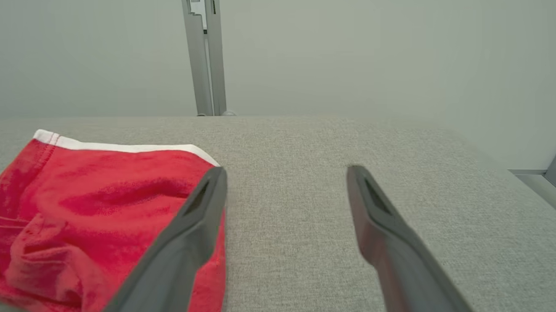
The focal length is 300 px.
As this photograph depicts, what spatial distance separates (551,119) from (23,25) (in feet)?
4.382

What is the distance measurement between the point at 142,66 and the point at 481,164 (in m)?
0.683

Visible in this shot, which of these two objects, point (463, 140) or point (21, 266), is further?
point (463, 140)

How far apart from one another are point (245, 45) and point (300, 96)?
0.181 m

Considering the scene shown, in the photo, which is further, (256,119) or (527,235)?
(256,119)

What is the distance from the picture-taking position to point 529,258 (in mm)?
248

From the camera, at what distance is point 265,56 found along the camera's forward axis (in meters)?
0.702

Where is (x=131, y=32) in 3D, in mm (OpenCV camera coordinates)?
(-320, -272, 651)

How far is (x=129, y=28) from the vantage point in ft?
2.121

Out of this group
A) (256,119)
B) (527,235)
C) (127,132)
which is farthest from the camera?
(256,119)

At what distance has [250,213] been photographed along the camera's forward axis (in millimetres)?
270

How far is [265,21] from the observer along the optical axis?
0.662m

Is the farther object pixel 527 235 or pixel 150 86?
pixel 150 86

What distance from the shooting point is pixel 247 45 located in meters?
0.687

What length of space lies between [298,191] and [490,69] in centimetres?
71.5

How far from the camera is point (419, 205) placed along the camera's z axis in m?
0.295

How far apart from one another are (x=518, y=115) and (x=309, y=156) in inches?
30.35

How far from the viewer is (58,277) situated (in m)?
0.156

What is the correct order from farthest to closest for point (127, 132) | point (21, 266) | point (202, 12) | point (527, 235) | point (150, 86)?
point (150, 86), point (202, 12), point (127, 132), point (527, 235), point (21, 266)

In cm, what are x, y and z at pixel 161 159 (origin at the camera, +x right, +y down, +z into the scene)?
(-9.4, 0.2, 24.3)

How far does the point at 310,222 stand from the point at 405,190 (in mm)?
116

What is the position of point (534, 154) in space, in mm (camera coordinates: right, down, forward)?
(756, -5, 883)

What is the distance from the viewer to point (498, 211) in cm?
29.8
